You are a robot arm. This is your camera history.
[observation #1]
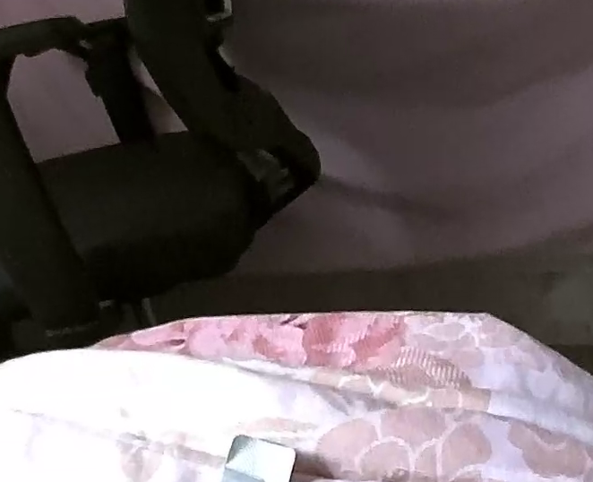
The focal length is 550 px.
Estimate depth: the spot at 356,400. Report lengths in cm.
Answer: 17.0 centimeters.
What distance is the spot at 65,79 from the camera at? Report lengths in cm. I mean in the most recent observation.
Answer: 85.3 centimeters.
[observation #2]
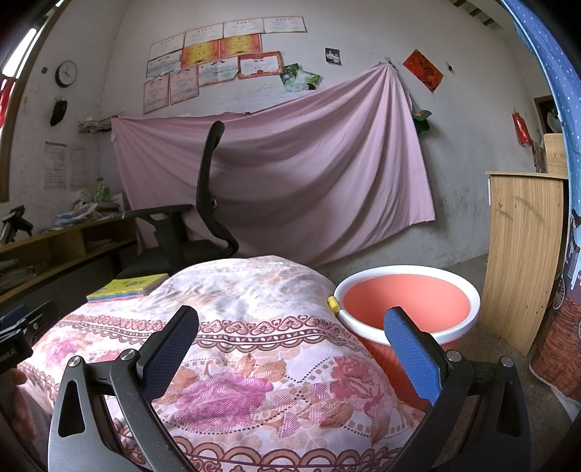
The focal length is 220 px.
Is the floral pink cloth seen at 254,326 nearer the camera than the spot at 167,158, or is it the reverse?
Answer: The floral pink cloth seen at 254,326.
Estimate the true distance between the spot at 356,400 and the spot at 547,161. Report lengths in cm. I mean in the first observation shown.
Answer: 76.7 centimeters.
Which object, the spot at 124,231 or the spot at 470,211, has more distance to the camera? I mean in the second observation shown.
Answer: The spot at 470,211.
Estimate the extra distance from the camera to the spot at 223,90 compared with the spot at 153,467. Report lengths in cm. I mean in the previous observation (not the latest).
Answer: 31.0 centimeters.
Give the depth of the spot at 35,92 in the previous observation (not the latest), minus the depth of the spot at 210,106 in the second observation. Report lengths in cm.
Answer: -24.6 centimeters.
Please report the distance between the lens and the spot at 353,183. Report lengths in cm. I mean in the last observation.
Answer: 121.4 centimeters.
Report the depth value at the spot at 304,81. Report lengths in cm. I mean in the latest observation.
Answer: 112.1 centimeters.
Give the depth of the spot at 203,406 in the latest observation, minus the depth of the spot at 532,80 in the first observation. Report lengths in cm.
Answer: -63.6 centimeters.
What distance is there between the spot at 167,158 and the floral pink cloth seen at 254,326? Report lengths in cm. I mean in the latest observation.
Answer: 118.2 centimeters.
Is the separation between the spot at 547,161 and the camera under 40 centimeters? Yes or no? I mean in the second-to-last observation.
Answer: No.
